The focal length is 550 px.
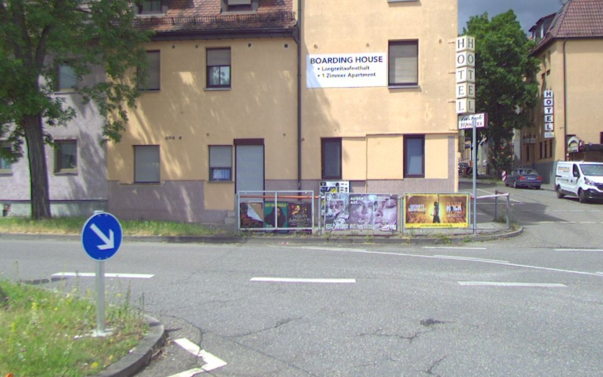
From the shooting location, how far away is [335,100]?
672 inches

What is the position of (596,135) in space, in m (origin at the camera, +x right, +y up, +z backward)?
(21.64, 3.73, -39.53)

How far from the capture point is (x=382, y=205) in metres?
13.7

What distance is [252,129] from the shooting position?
17.4m

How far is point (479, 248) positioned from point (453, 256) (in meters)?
1.77

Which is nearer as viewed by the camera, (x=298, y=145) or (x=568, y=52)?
(x=298, y=145)

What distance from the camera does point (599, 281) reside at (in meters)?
7.86

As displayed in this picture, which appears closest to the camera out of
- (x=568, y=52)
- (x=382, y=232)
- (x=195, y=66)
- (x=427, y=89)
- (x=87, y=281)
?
(x=87, y=281)

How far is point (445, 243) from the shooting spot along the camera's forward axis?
42.8 ft

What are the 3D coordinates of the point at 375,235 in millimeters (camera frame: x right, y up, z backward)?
(1861, -1110, -13524)

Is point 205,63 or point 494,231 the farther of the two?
point 205,63

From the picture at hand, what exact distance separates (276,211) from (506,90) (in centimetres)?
3532

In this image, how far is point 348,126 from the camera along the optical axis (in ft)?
55.8

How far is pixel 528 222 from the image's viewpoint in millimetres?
17532

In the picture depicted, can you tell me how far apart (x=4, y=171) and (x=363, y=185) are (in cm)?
1205

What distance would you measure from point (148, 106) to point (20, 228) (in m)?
5.73

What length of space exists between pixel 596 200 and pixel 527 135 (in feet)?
77.7

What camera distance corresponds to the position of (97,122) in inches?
717

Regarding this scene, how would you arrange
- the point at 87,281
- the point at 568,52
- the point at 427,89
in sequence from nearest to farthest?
the point at 87,281 < the point at 427,89 < the point at 568,52

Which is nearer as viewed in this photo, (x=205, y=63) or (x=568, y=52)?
(x=205, y=63)

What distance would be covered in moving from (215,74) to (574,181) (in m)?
19.3

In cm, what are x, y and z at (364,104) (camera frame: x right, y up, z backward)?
(197, 251, -1692)

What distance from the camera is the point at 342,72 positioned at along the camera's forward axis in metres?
17.0
